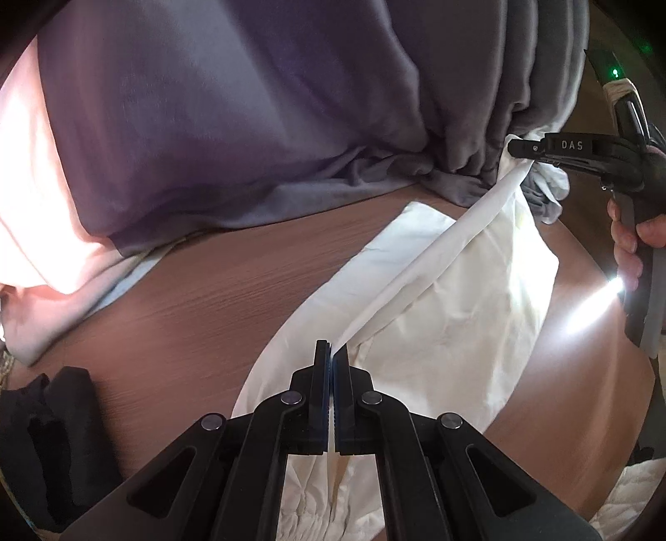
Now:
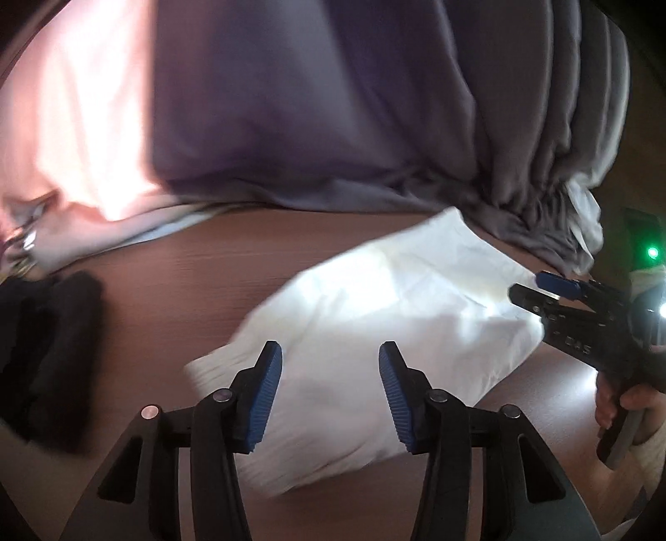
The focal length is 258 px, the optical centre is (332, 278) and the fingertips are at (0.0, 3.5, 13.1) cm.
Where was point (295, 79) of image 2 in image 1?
[205, 99]
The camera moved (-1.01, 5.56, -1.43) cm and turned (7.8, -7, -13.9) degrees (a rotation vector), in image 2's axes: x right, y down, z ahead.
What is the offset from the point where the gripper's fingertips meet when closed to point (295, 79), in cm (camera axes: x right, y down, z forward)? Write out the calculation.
In image 1: (205, 99)
Lens distortion: too large to triangulate
Depth by eye ≈ 20.0 cm
Right of the camera ≈ -3.7 cm
Down from the camera ≈ -20.0 cm
From the fingertips = (right, down, depth) - fingertips = (-3.7, -20.0, 20.0) - (0.0, 3.5, 13.1) = (-3.7, -23.5, 6.9) cm
Between the fingers? no
